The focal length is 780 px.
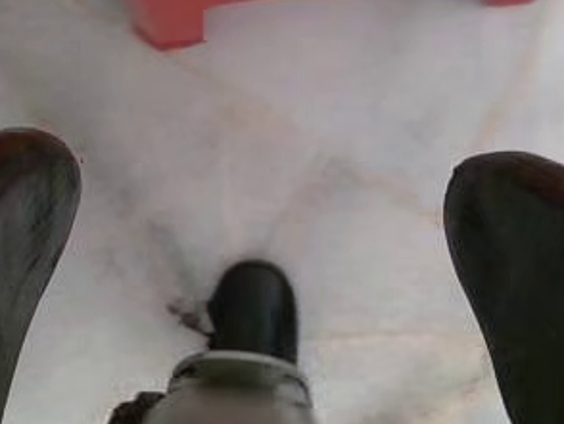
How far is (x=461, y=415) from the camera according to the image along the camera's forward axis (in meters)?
0.646

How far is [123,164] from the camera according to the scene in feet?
2.104

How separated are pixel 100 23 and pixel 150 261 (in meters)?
0.206

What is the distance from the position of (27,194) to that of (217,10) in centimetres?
57.0

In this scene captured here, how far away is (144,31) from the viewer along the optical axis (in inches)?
23.41

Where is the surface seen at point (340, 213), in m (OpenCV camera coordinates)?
(0.046, 0.001, 0.640)

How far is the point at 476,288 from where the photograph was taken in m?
0.102

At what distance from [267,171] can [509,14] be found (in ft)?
0.765

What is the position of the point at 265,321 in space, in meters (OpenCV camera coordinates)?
(-0.014, 0.084, 0.614)

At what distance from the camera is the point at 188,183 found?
2.102ft

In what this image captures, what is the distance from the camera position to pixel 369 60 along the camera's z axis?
0.632 meters

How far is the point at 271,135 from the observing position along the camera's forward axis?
2.089 ft

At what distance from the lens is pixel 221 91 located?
636mm

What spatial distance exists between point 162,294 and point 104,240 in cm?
6.6

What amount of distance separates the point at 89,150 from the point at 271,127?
0.155m

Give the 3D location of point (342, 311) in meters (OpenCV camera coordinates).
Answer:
(0.047, 0.079, 0.643)

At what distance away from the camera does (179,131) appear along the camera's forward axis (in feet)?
2.094

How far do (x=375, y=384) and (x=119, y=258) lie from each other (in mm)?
230
